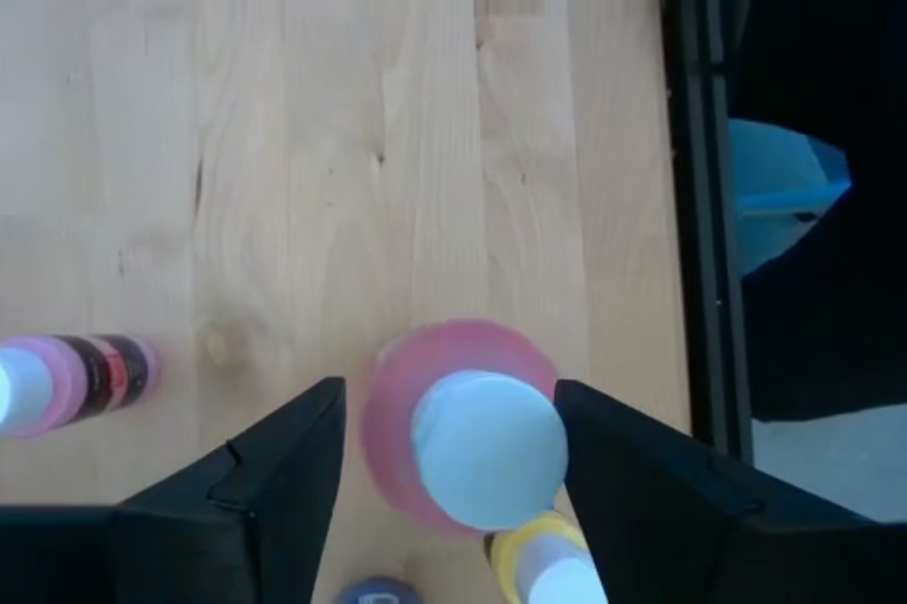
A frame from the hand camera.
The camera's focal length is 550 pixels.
### If the picture were mirrored vertically, on which side of the pale cap @ 469,426 would the small pink-and-black bottle @ 32,378 show up, left or right?
left

### To set a block down between the small pink-and-black bottle @ 32,378 and the pale cap @ 469,426 in the image, which side of the pale cap @ 469,426 should it go on, left or right?
left

